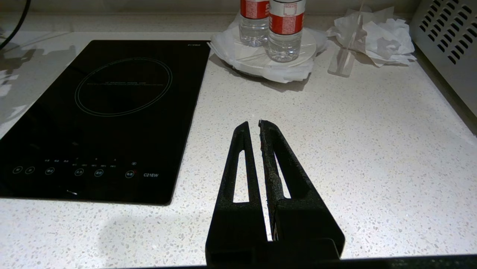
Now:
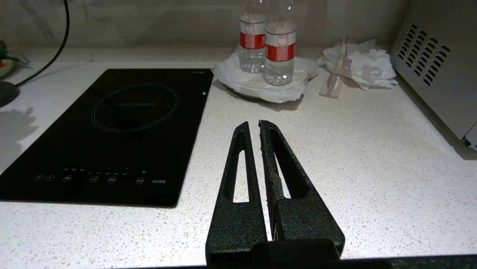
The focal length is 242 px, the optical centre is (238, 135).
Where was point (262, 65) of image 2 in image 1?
[265, 37]
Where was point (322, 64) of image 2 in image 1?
[332, 35]
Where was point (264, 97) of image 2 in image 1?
[267, 76]
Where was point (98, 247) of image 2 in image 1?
[86, 250]
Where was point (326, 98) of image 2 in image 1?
[335, 76]
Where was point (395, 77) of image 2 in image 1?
[413, 53]
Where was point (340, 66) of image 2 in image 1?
[353, 39]
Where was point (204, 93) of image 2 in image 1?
[200, 70]
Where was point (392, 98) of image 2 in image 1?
[409, 77]
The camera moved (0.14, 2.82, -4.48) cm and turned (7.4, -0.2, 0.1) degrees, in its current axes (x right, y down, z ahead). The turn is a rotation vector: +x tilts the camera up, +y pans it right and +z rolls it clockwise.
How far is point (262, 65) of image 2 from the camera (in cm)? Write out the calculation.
Same point in image 1: (265, 37)
Lens distortion: small
Corrected for the turn = (265, 37) rotated by (-7.4, 0.2, -0.1) degrees = (265, 72)
Shift in y = 72 - 65 = 7 px, too small to triangulate
Depth by eye ~ 57.4 cm
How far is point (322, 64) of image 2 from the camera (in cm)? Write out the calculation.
Same point in image 1: (332, 35)
Lens distortion: small
Corrected for the turn = (332, 35) rotated by (-7.4, 0.2, -0.1) degrees = (329, 70)
Shift in x = 329 - 322 = 7 px, too small to triangulate
Depth by eye ~ 64.4 cm
